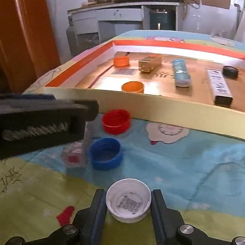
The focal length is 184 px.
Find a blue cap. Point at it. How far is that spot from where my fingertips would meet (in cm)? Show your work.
Where the fingertips would meet: pixel (131, 197), depth: about 12.9 cm
Blue cap: pixel (105, 154), depth: about 16.6 cm
Ahead = object depth - fingertip depth = 16.6 - 12.9 = 3.7 cm
Right of the fingertips: about -2.3 cm
Down from the fingertips: about -3.0 cm
Straight-line distance = sqrt(ahead^2 + right^2 + down^2) = sqrt(3.7^2 + (-2.3)^2 + (-3.0)^2) = 5.3 cm
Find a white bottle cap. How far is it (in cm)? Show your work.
Location: (129, 205)
Opposite edges: (123, 223), (133, 178)
Apparent size = sqrt((133 - 123)^2 + (223 - 178)^2) = 46 px
Actual size: about 3.1 cm
Depth = focal length * actual size / apparent size = 184 * 3.1 / 46 = 12.4 cm
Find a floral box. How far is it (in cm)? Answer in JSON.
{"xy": [74, 156], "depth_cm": 15.4}
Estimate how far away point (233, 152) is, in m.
0.155
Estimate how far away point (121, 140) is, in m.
0.182
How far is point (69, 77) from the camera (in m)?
0.265
